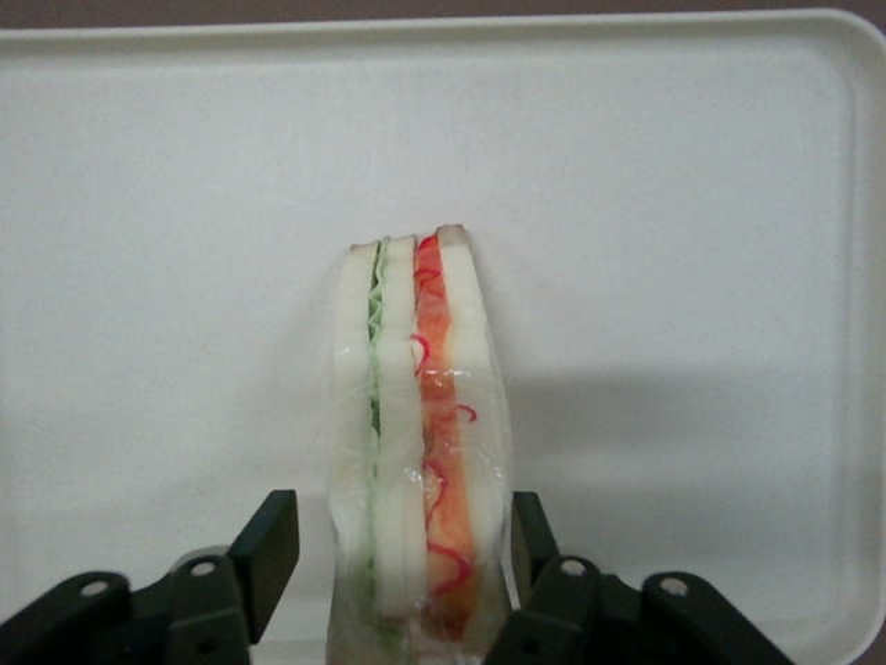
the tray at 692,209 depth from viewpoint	0.215 m
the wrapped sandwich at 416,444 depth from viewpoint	0.146 m
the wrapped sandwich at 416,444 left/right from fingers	0.004 m to the right
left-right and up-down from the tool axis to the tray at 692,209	0.112 m to the right and 0.095 m up
